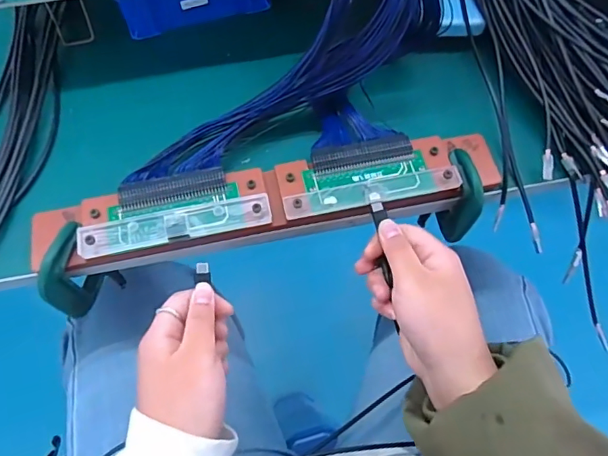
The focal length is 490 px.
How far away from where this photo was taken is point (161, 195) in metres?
0.37

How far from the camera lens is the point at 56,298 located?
36.1 centimetres

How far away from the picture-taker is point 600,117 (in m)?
0.39

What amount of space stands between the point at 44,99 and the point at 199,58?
0.15 m

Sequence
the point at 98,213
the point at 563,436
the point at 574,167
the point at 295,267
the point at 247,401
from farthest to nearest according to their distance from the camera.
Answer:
the point at 295,267, the point at 247,401, the point at 574,167, the point at 98,213, the point at 563,436

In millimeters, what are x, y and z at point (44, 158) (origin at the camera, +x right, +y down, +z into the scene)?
(-218, -59, 399)

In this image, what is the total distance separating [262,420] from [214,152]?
0.29 m

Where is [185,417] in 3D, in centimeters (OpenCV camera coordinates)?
(-6.9, 10.8, 29.1)

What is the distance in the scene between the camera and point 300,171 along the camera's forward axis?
1.263ft

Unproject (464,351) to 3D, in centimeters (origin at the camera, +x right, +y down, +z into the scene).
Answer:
(9.9, 7.5, 31.4)

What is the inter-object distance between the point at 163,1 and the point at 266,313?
74.0cm

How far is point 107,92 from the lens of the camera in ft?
1.44

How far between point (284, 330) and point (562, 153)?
0.75 meters

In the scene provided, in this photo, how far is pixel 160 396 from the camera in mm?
301

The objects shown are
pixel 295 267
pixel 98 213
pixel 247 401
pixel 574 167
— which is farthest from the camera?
pixel 295 267

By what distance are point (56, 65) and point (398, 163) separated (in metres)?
0.32

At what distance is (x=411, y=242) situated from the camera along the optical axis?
1.186 feet

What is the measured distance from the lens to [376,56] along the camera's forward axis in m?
0.37

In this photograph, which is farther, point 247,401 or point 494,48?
point 247,401

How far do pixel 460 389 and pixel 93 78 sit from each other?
40.5 centimetres

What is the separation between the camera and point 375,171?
0.39 metres

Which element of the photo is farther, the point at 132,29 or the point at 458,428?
the point at 132,29

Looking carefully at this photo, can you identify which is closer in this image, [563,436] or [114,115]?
[563,436]
